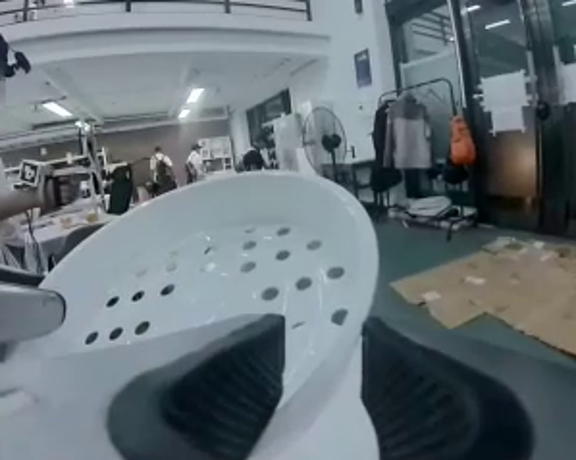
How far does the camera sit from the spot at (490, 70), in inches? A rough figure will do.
~81 inches
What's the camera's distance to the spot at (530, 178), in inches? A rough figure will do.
~81 inches
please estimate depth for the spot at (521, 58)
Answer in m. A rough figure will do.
~1.75 metres
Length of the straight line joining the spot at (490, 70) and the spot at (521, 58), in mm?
~328 millimetres
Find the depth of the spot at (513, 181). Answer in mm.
~2233 millimetres
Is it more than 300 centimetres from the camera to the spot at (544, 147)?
no
